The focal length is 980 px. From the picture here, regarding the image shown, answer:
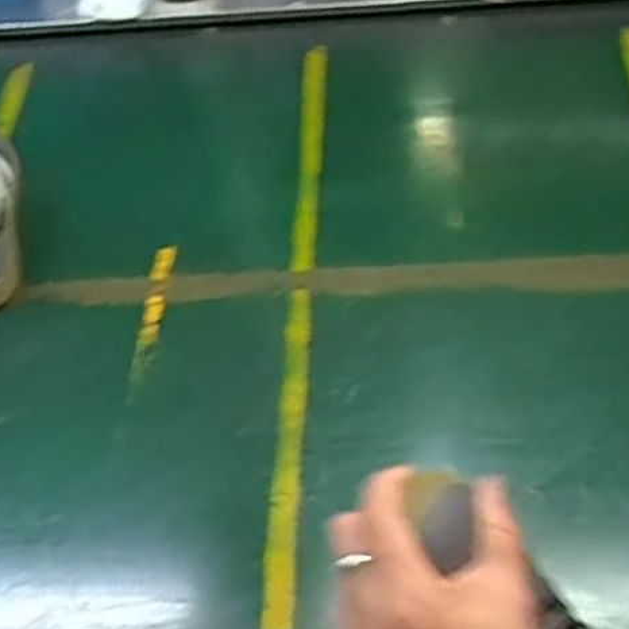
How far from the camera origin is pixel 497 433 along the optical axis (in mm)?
828

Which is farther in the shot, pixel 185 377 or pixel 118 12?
pixel 118 12

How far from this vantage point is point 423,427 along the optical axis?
2.708 feet

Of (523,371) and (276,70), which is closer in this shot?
(523,371)

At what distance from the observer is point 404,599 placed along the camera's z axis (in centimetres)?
44.1

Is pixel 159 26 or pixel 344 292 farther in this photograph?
pixel 159 26

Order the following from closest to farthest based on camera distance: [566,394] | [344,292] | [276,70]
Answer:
[566,394], [344,292], [276,70]

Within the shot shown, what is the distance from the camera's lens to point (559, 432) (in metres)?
0.821

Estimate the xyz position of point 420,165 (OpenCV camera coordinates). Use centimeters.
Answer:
(20.8, -29.2, 190.9)

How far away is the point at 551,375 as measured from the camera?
83.2cm

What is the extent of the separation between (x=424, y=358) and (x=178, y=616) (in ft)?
0.946

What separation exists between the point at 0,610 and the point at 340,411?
308mm

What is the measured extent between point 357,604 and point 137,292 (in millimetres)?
562

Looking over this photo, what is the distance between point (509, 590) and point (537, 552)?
31.9 cm

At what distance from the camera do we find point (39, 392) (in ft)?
2.957

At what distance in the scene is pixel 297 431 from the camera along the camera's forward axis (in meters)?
0.835

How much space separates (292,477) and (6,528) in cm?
23.6

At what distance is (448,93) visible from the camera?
5.488ft

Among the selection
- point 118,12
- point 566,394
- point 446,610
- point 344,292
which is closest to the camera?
point 446,610

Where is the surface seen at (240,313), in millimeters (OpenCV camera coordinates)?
(-69, -1, 928)

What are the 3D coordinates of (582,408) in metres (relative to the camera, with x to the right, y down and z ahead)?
(0.226, 0.079, 0.825)

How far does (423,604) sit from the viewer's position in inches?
17.36

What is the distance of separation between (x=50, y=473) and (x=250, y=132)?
2.192ft
